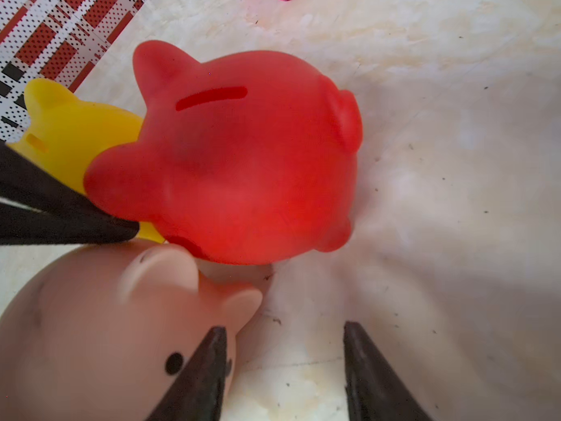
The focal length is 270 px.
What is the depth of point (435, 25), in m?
0.201
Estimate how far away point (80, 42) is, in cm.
49.2
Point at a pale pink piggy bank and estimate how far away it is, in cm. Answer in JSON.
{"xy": [98, 333], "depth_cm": 9.9}
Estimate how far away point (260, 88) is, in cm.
10.6
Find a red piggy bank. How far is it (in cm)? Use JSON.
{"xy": [236, 171], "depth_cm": 10.3}
